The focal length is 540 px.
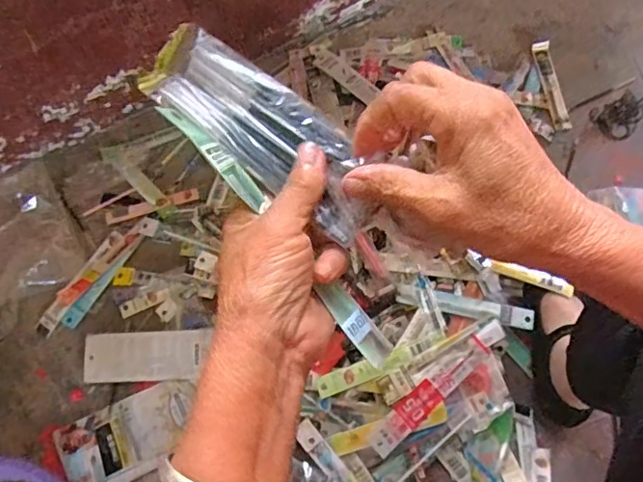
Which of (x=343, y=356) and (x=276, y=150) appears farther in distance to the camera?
(x=343, y=356)

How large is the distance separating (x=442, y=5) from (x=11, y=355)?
2.954 ft

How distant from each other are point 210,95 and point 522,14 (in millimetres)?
811

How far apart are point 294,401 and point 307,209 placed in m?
0.093

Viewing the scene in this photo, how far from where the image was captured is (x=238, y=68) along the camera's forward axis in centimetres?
30.4

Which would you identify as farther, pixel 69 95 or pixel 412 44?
pixel 412 44

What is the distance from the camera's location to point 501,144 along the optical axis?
9.29 inches

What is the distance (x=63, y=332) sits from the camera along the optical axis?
774mm

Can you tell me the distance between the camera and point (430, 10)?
94.9cm

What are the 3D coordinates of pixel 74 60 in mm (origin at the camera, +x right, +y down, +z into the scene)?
(-340, -249, 739)

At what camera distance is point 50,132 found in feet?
2.715

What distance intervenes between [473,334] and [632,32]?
61.7cm

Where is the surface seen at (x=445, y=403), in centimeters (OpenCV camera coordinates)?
(15.6, 20.4, 67.5)

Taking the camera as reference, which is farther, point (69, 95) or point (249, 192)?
point (69, 95)

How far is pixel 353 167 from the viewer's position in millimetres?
281

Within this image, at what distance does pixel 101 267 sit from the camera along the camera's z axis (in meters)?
0.797

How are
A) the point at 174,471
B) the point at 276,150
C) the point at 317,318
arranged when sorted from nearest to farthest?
the point at 174,471 → the point at 317,318 → the point at 276,150

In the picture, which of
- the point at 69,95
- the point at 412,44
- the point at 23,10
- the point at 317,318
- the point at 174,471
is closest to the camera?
the point at 174,471

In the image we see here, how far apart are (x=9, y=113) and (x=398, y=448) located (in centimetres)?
70.7

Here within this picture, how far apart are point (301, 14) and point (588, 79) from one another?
0.482 metres

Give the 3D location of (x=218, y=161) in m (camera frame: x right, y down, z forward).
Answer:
(-0.054, -0.041, 0.279)

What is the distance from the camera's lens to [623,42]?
90.0cm

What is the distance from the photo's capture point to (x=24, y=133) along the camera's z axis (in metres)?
0.809
